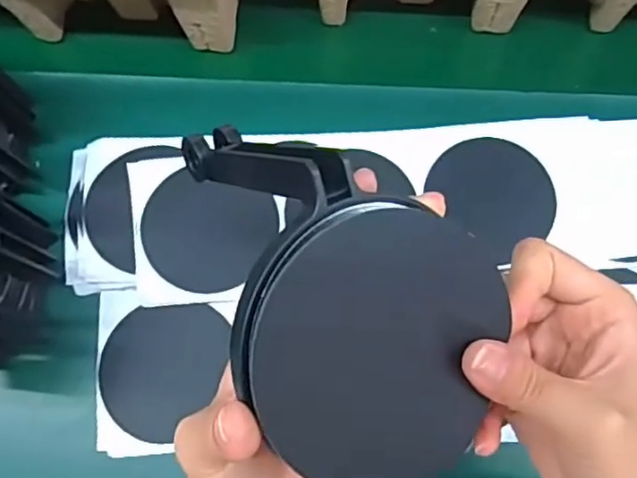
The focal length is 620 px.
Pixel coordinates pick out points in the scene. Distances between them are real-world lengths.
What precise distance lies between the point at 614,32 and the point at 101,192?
0.437 metres

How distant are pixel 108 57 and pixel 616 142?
0.425 metres

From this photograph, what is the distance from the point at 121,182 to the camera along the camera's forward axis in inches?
18.05

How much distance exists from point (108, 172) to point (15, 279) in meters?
0.097

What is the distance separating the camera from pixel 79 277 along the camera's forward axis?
448 mm

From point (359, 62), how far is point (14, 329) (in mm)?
346

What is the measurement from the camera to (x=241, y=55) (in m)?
0.559

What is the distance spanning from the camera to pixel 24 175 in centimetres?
47.8

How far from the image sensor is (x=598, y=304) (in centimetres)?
23.6

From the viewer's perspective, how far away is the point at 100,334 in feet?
1.443

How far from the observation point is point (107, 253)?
44.6cm

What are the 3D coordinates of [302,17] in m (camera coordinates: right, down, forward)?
(-0.012, -0.196, 0.539)

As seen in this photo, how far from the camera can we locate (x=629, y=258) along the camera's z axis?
433mm

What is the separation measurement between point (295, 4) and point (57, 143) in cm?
22.6

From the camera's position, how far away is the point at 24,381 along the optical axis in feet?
1.508

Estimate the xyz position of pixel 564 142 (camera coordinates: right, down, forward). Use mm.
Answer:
(195, -77, 470)

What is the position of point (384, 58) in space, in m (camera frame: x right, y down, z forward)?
(0.061, -0.162, 0.544)

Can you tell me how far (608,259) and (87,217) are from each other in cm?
37.6
